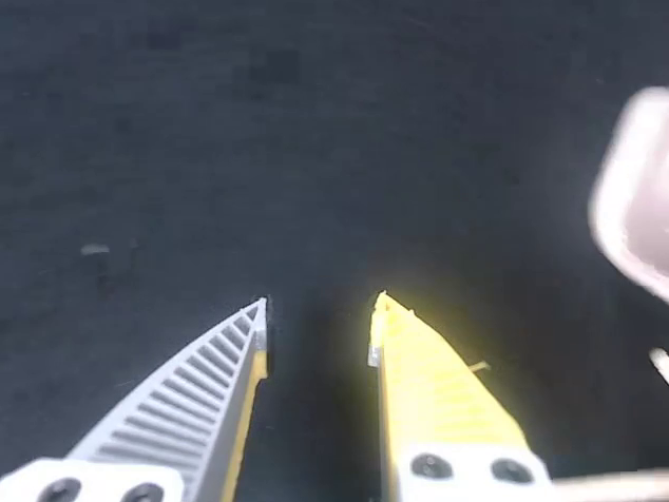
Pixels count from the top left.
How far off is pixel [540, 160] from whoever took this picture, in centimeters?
17.6 centimeters

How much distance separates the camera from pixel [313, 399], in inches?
6.0 inches

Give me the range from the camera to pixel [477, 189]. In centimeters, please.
17.1 centimeters

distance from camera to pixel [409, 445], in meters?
0.081 meters

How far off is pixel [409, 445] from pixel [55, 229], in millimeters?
123 millimeters

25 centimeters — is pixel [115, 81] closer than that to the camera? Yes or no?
yes

